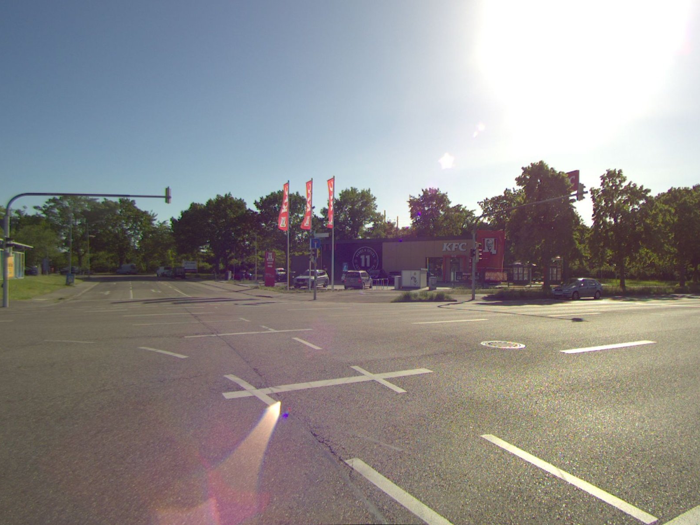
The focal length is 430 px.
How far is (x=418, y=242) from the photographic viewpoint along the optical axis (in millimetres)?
53248

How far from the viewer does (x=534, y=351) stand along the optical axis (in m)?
7.37

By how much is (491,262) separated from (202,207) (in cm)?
5361

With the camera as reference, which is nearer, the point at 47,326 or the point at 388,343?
the point at 388,343

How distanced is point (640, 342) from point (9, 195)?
26.1 metres

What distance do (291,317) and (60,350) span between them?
6951 millimetres

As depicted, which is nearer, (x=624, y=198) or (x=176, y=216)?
(x=624, y=198)

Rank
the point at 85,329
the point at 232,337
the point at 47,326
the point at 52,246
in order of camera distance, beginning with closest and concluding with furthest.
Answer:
the point at 232,337
the point at 85,329
the point at 47,326
the point at 52,246

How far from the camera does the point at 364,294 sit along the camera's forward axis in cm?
2874

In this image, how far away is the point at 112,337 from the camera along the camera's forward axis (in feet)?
30.3

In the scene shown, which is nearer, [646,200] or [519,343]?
[519,343]

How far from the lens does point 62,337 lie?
9.28 m

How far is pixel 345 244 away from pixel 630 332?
47.8m

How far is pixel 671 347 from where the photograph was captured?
26.0ft

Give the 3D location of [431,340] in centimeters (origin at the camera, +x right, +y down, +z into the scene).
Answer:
(163, 149, 847)

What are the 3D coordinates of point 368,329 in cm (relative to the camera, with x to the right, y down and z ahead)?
(44, 149, 999)

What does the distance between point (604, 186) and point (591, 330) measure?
42.5 m

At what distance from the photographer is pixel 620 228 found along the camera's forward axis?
4092cm

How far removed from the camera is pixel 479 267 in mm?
40906

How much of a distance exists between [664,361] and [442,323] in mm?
5460

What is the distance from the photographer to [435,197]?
77535mm

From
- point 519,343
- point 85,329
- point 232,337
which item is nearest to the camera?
point 519,343

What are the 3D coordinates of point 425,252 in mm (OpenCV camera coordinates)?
(9437, -1197, 52869)
